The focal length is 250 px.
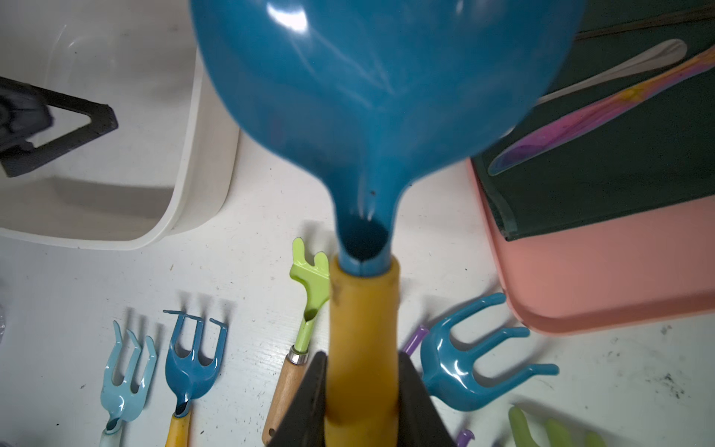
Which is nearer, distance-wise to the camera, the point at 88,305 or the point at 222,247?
the point at 222,247

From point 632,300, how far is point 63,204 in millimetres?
595

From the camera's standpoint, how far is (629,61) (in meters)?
0.199

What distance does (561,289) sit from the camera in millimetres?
206

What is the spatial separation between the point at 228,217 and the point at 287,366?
0.164 m

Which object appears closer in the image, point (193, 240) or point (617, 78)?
point (617, 78)

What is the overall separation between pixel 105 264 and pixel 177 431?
219 mm

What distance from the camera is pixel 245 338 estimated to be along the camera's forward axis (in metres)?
0.277

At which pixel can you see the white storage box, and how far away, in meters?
(185, 155), 0.208 meters

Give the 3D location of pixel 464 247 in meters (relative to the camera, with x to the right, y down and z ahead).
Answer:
(0.096, 0.023, 0.228)

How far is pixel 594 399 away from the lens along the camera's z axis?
200 millimetres

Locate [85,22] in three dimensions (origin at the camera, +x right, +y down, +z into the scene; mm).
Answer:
(-319, -215, 292)

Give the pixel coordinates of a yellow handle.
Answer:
(362, 329)

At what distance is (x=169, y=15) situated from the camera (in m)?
0.285

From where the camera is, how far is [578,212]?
189 mm

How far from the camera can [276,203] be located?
0.900 ft

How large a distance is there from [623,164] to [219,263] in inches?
15.27

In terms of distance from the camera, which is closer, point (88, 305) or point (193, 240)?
point (193, 240)

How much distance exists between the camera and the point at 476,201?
0.227 meters
